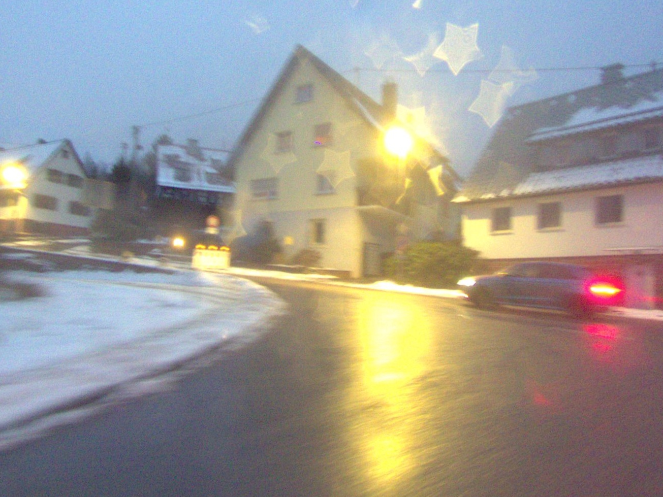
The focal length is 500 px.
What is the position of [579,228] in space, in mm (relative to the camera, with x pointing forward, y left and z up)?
(20683, -9364, 717)

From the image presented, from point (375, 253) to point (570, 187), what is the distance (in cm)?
1156

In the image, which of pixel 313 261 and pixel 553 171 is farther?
pixel 313 261

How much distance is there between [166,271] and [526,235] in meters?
14.7

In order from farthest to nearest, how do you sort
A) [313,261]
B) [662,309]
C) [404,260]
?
[313,261] > [404,260] > [662,309]

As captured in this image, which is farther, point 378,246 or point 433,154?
point 433,154

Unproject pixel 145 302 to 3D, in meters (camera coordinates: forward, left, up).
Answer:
(9.49, 3.65, -1.02)

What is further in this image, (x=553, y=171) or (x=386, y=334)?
(x=553, y=171)

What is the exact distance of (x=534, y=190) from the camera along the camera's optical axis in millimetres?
21383

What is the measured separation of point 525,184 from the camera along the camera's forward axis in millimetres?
21994

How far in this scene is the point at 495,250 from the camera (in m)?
23.0

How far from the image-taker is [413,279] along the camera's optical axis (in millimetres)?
22998

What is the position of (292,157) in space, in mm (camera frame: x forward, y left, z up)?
(30758, 2402, 5331)

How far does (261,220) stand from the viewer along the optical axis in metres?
30.0

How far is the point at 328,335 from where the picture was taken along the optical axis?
8.53 meters

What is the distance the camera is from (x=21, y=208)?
148 feet

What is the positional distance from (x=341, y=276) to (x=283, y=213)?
5.76 metres

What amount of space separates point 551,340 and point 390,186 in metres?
24.1

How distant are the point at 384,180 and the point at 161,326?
84.1 ft

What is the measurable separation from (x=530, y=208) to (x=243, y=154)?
59.3ft

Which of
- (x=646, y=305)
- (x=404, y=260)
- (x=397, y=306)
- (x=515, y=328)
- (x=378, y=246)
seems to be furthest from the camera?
(x=378, y=246)

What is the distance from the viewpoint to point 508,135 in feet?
84.4

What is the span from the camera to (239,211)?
32500mm
